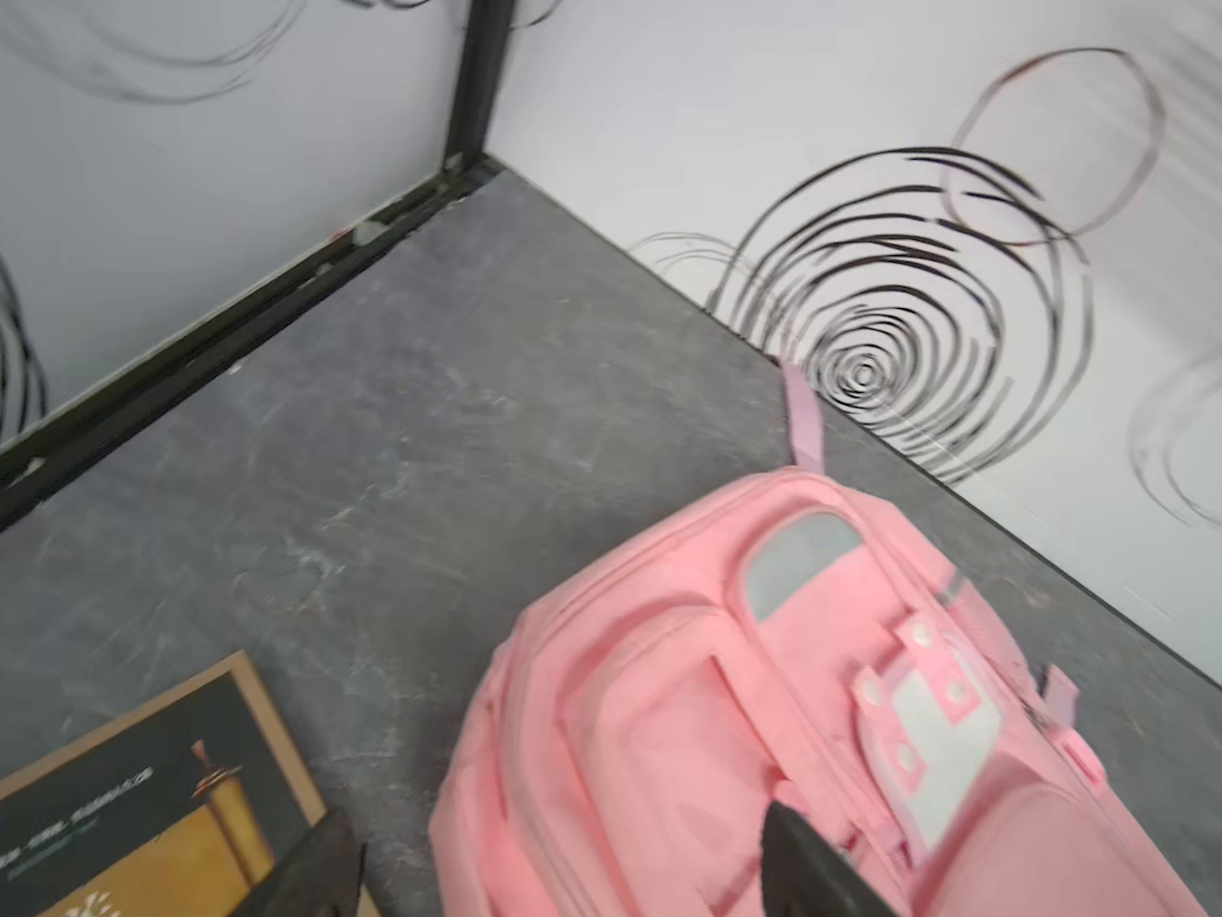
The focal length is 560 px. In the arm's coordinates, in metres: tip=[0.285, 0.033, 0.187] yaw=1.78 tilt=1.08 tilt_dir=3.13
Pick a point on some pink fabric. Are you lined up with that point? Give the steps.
Pink fabric: at (661, 709)
Going straight down, the gripper lands at: (397, 873)
Gap right in the image ≈ 0.093 m
Gap up in the image ≈ 0.055 m
Image right, in the arm's axes = (cos(yaw), sin(yaw)) = (cos(1.78), sin(1.78)) = (-0.208, 0.978)
Image up, in the arm's axes = (-sin(yaw), cos(yaw)) = (-0.978, -0.208)
Move = gap right × image right + gap up × image up = 0.093 × (-0.208, 0.978) + 0.055 × (-0.978, -0.208) = (-0.073, 0.080) m
Goal = tip + move = (0.285, 0.033) + (-0.073, 0.080) = (0.212, 0.113) m
Distance to move = √((-0.073)² + 0.080²) = 0.108 m
Lined up (within 0.02 m)? 0.108 ≥ 0.02, so no
